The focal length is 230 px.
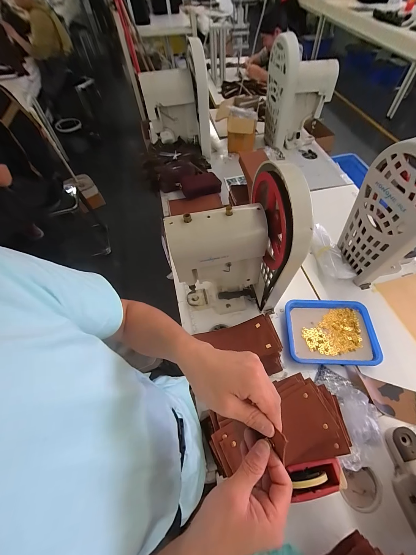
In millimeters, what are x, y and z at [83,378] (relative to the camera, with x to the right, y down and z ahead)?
(-128, 110, 250)

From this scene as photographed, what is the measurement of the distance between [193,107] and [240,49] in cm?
103.3

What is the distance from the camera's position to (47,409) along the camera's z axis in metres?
0.205

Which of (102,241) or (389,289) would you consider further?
(102,241)

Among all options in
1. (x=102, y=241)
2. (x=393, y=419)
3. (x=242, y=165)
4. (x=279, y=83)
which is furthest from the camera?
(x=102, y=241)

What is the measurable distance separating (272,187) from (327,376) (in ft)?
1.827

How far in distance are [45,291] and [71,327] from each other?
4.7 centimetres

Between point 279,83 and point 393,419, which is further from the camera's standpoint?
point 279,83

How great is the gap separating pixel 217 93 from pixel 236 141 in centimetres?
69.2

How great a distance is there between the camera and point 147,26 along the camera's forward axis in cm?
175.8

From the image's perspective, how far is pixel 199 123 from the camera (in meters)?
1.269

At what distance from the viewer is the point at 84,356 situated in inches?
10.52

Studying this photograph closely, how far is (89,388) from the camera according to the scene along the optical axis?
0.250 m

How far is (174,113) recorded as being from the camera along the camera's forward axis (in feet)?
3.950

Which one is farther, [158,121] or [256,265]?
[158,121]

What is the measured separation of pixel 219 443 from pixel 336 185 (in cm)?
125.2

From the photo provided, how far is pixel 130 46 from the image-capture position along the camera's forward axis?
180.0 centimetres

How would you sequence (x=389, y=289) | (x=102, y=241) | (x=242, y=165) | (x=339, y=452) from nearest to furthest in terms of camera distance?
(x=339, y=452) < (x=389, y=289) < (x=242, y=165) < (x=102, y=241)

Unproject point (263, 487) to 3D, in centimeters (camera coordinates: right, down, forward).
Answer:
(6.7, 24.8, 24.6)

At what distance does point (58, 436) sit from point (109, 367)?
0.098 m

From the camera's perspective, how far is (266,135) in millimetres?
1391

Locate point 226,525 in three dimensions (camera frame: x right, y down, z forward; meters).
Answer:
(0.021, 0.244, 0.206)

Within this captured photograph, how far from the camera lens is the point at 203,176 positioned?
3.808 ft
